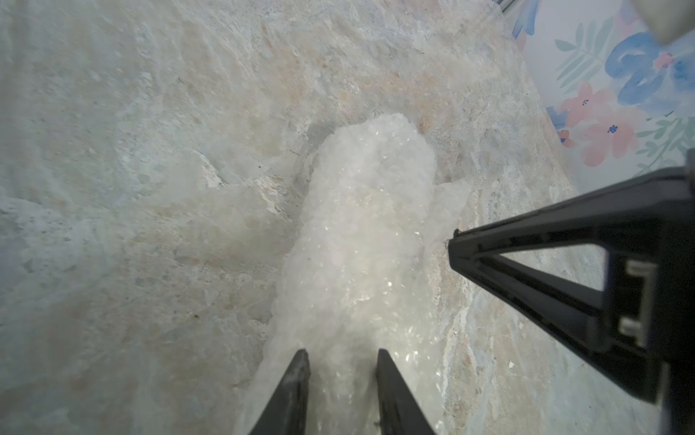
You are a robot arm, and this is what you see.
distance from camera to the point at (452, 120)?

around 29.4 centimetres

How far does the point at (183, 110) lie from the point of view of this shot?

around 15.1 centimetres

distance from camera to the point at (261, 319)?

around 13.8 centimetres

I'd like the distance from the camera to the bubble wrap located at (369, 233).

around 12.2 centimetres

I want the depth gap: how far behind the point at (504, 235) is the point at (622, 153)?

around 33.7 centimetres

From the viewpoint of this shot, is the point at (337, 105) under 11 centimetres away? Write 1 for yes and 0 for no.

0

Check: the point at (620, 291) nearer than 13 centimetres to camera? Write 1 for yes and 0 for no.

1

